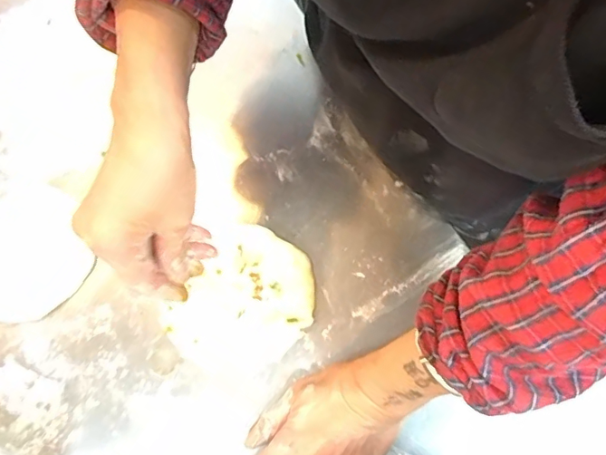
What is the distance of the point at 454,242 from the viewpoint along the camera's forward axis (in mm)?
455

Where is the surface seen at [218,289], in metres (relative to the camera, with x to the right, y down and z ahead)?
(-0.074, 0.055, 0.452)

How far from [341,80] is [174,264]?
0.187m

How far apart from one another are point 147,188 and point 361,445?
0.816 feet

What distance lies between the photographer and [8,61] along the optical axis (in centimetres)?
55.7

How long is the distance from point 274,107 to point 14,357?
32.9 cm

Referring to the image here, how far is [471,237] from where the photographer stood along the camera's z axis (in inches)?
18.38

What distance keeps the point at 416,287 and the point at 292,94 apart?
0.742 feet

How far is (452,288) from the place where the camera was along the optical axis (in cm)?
29.7

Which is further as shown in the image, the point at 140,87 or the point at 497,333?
the point at 140,87

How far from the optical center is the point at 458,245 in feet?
1.491

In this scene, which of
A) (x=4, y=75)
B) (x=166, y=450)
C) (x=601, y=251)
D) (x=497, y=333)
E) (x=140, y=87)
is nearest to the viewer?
(x=601, y=251)

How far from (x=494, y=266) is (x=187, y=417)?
0.301 metres

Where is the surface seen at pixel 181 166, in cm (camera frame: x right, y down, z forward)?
(-7.5, -3.8, 31.9)

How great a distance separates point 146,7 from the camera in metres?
0.302

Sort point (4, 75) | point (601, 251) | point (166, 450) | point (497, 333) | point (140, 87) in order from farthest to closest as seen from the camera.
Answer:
point (4, 75)
point (166, 450)
point (140, 87)
point (497, 333)
point (601, 251)

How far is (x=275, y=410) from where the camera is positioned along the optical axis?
1.341 feet

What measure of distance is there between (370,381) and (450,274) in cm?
11.3

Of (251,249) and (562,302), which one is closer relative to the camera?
(562,302)

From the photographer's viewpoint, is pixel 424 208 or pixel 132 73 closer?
pixel 132 73

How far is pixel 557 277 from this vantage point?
8.37 inches

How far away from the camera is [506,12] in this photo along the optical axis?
19.7 centimetres

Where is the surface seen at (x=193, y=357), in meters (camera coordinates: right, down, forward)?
(-0.094, 0.112, 0.442)
